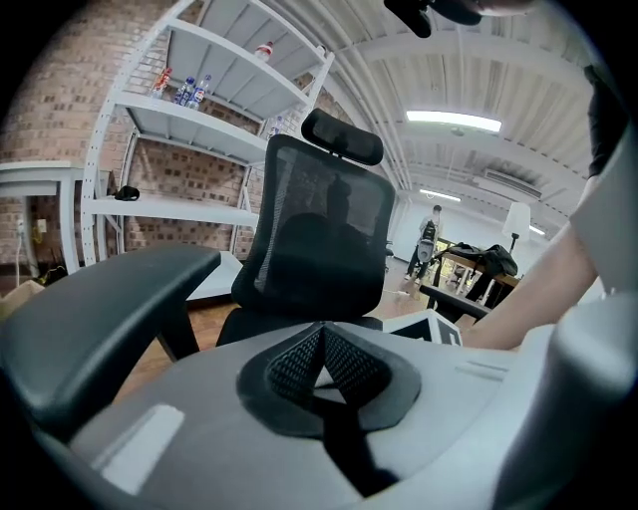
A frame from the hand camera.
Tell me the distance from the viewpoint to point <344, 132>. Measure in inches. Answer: about 21.1 inches
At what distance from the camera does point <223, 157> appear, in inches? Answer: about 38.0 inches
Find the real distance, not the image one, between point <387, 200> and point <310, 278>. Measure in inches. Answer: about 17.0 inches
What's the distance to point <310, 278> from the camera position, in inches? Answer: about 16.8 inches
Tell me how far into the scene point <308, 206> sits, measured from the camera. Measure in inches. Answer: about 17.3 inches
